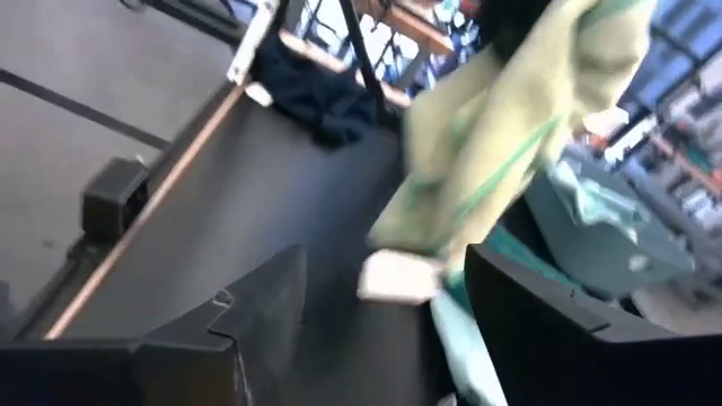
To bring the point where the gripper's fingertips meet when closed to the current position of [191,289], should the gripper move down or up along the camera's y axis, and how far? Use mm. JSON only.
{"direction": "down", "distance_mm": 50}

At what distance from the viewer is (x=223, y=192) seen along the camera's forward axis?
38.2 centimetres

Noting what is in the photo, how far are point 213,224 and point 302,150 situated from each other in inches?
7.51

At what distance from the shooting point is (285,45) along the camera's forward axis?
1.862 ft

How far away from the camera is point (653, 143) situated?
3.50 metres

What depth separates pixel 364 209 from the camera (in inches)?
18.75

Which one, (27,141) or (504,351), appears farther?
(27,141)

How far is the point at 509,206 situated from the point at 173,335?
0.71 m

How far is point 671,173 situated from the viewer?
349.2 cm

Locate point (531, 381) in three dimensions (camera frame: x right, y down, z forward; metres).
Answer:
(0.036, 0.037, 0.076)

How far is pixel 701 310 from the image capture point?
3198mm

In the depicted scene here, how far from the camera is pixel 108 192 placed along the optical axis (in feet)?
0.84

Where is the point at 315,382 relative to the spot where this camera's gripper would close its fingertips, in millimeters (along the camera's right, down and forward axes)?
(-46, 122, 179)

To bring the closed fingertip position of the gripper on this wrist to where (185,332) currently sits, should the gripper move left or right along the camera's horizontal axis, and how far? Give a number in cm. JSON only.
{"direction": "left", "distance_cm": 3.9}

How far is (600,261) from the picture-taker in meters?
0.56

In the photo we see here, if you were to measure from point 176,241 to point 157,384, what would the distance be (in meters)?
0.31

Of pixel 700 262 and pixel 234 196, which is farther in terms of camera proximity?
pixel 700 262

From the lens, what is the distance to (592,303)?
0.07 metres

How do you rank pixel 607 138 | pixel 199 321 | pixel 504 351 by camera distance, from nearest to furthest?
pixel 199 321 → pixel 504 351 → pixel 607 138

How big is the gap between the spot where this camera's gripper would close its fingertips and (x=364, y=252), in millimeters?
312

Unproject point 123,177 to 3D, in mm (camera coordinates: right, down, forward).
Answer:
(-176, -20, 271)

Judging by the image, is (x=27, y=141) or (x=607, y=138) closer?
(x=27, y=141)

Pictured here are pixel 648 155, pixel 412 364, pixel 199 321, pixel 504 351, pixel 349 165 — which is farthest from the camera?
pixel 648 155

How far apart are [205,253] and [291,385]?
134 millimetres

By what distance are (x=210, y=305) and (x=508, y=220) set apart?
0.65 metres

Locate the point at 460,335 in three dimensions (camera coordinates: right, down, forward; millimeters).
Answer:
(101, 131, 366)

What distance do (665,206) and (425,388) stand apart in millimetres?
3670
